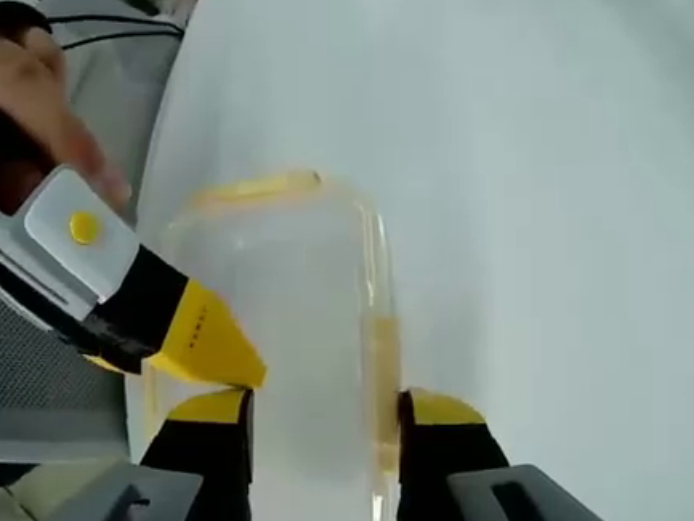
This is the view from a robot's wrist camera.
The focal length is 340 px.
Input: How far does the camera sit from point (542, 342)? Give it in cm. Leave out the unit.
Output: 17.4
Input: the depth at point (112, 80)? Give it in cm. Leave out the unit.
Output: 24.4
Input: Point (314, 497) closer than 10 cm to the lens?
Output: No
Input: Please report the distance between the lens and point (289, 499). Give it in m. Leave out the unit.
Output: 0.181
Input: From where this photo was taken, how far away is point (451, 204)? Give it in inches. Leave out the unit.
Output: 7.9
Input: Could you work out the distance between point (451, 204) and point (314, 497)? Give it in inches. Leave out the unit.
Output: 8.0
